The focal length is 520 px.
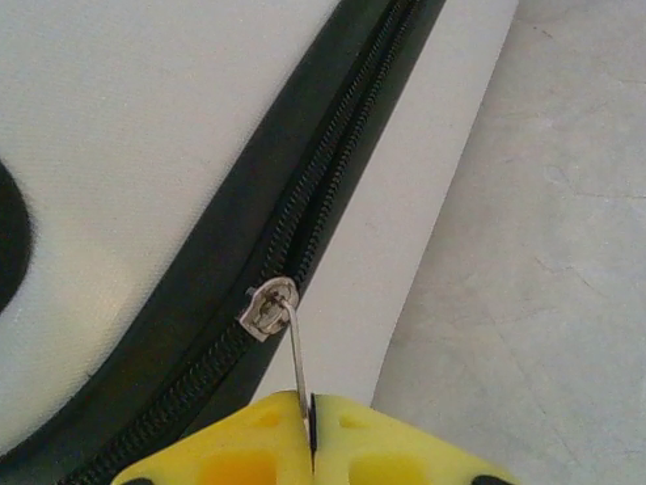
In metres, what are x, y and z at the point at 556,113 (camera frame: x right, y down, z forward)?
(0.116, -0.064, 0.257)

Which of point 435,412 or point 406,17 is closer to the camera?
point 406,17

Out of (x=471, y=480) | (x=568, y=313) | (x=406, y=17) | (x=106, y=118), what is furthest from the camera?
(x=568, y=313)

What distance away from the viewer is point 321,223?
12.5 centimetres

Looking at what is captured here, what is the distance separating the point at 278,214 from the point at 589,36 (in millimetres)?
244

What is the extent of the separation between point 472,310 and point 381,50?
4.74 inches

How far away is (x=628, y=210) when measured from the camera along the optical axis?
21.3 cm

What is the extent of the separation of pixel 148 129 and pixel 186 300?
1.34 inches

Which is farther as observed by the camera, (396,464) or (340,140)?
(340,140)

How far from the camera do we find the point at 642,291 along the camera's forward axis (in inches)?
7.64

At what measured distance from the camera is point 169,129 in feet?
0.324

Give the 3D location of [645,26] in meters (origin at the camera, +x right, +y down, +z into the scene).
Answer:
(0.164, -0.110, 0.263)

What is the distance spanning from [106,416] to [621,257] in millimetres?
194

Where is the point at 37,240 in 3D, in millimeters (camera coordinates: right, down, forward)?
(-47, 0, 83)

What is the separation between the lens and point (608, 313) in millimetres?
195

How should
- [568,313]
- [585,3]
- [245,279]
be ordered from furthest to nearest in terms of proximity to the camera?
[585,3] > [568,313] > [245,279]

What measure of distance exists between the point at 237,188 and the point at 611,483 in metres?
0.151

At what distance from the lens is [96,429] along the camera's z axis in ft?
0.300

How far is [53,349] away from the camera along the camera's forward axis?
8.6cm

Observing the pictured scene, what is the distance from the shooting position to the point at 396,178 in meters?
0.192

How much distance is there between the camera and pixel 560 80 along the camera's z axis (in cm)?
26.8

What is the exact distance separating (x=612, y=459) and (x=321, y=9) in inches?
6.48

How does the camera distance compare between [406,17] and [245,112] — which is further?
[406,17]
